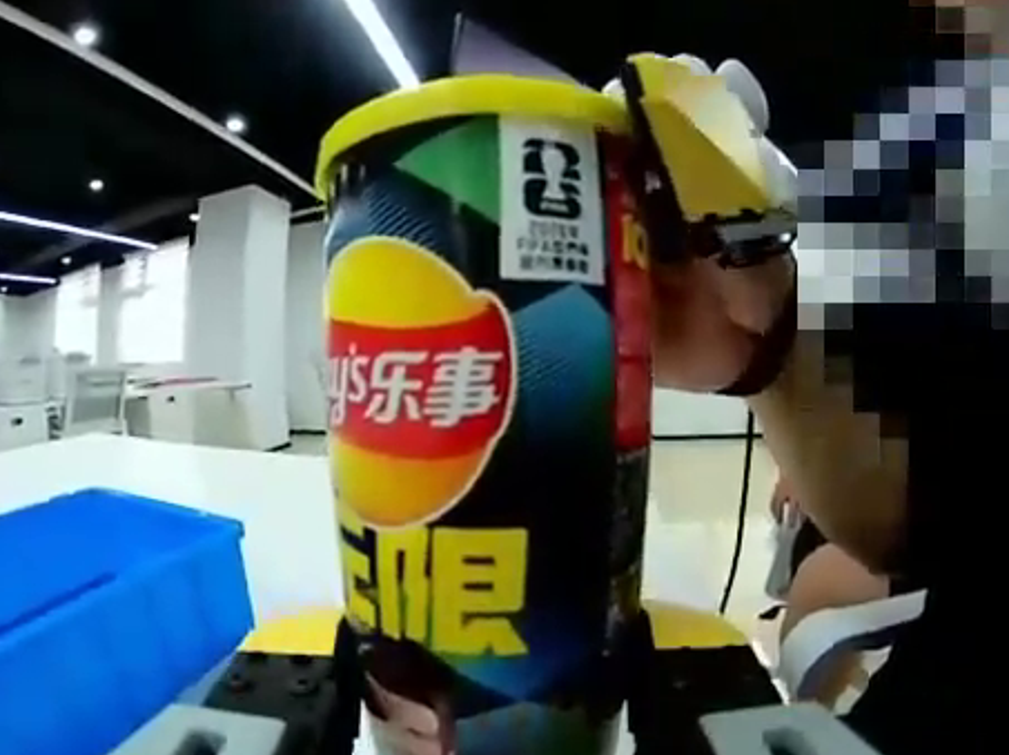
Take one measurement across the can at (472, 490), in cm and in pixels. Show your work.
True span ≈ 5.3 cm
Endpoints: (336, 496), (648, 483)
Span in pixels = √((648 − 336)² + (496 − 483)²) = 312 px
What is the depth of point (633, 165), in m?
0.07
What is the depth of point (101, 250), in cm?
445.0
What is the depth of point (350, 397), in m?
0.07
